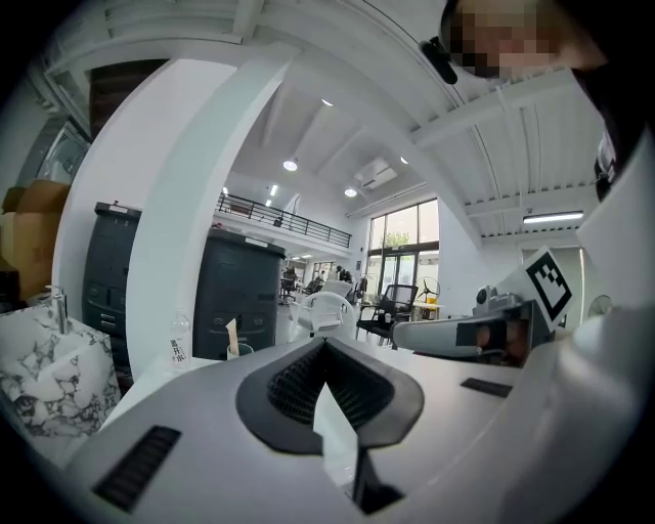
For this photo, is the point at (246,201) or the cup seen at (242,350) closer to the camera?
cup seen at (242,350)
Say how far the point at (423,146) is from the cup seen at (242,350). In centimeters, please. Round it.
220
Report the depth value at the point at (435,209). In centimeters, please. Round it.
450
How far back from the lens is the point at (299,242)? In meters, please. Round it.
6.20
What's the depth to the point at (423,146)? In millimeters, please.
1272
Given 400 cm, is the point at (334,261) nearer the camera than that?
No.
